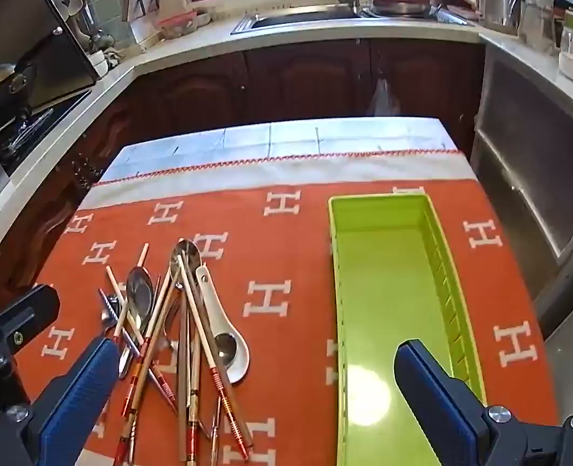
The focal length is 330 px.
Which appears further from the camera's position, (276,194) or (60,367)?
(276,194)

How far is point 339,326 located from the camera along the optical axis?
0.262 m

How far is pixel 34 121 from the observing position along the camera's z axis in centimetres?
67.4

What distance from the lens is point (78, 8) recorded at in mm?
789

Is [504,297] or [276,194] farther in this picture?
[276,194]

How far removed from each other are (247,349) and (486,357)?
235 millimetres

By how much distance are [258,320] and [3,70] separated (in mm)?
823

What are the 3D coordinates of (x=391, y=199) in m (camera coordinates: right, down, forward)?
(0.121, -0.039, 0.368)

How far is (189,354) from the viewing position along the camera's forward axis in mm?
298

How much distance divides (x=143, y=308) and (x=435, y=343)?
31.3 centimetres

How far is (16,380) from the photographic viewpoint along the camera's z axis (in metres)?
0.070

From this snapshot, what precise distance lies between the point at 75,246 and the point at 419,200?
0.503 m

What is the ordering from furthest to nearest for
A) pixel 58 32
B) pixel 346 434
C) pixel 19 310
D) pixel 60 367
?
pixel 58 32 > pixel 60 367 > pixel 346 434 > pixel 19 310

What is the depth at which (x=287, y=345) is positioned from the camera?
0.306 metres

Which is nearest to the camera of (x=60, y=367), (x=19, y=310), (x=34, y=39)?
(x=19, y=310)

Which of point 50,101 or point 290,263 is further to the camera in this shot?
point 50,101

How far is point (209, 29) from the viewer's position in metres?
1.082

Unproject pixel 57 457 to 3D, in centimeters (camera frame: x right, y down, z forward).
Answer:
(-5.7, 5.7, 5.4)

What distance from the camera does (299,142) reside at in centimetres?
56.2

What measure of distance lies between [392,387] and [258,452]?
0.130 metres

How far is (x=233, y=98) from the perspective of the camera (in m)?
0.973

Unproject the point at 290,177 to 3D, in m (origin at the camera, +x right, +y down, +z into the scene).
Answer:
(0.007, -0.082, 0.488)

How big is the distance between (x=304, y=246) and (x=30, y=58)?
72.6 centimetres
